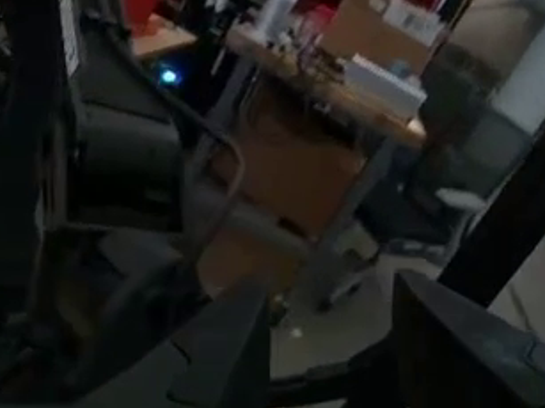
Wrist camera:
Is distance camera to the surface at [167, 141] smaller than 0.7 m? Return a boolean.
true
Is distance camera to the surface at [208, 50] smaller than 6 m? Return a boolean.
true
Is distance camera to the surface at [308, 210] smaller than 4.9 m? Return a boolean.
true
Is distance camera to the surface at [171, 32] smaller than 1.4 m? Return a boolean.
false
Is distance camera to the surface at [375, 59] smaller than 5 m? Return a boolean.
true
